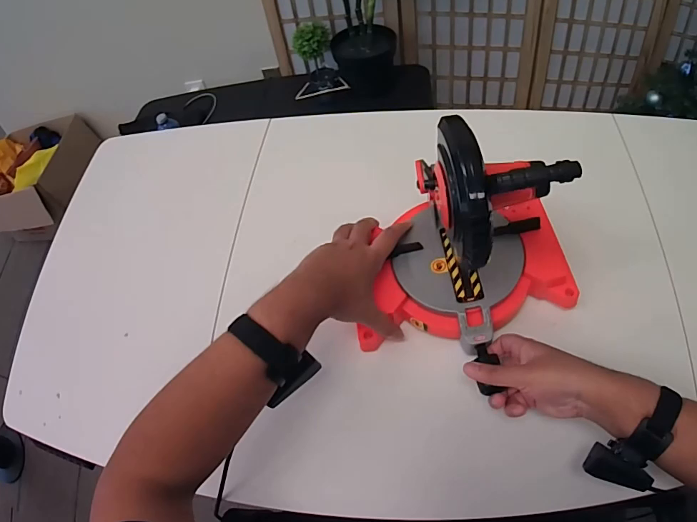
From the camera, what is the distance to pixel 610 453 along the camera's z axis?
1.052 feet

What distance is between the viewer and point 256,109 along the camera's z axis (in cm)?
118.9

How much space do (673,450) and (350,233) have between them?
399mm

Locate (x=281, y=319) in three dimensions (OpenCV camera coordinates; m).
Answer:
(-0.059, 0.051, 0.375)

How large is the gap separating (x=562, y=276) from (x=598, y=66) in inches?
41.22

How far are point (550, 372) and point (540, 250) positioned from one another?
16.9cm

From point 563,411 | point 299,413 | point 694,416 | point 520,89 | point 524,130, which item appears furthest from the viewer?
point 520,89

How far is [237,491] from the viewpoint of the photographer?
1.438 ft

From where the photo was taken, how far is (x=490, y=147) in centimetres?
65.7

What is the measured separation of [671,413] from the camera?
281mm

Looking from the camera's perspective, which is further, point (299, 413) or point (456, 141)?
point (299, 413)

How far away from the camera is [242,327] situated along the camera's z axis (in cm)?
38.4

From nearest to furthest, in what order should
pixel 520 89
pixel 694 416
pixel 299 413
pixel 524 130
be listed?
pixel 694 416, pixel 299 413, pixel 524 130, pixel 520 89

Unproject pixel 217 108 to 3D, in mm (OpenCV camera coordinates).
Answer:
(-411, -452, 1241)

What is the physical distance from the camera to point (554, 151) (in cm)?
62.3

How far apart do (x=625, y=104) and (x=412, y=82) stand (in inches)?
26.34

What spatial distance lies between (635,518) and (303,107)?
1.239m

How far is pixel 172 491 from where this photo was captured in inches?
11.23

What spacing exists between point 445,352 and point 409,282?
93 millimetres

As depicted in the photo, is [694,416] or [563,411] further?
[563,411]

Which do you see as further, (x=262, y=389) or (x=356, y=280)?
(x=356, y=280)

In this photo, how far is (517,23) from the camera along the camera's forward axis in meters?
1.056

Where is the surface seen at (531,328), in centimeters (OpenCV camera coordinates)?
(21.4, 8.3, 48.2)
